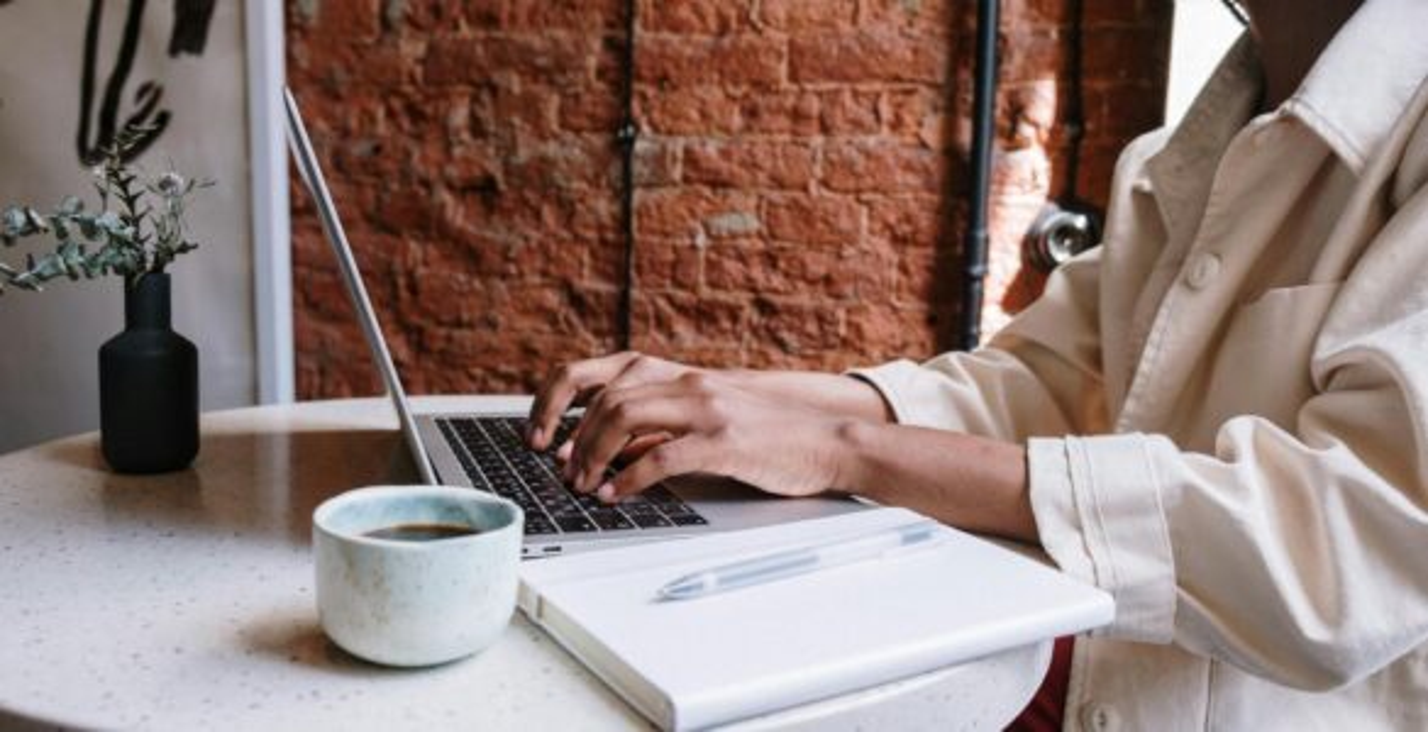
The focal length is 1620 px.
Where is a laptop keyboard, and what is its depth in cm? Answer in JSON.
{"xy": [545, 484], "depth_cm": 90.0}
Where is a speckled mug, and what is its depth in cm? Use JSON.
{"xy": [416, 574], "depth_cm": 66.9}
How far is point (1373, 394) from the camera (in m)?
0.834
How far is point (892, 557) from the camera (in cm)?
79.0
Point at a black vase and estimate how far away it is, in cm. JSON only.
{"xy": [147, 386], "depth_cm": 96.5}
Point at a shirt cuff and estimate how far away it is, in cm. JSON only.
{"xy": [1109, 525], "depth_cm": 83.5}
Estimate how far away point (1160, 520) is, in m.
0.831
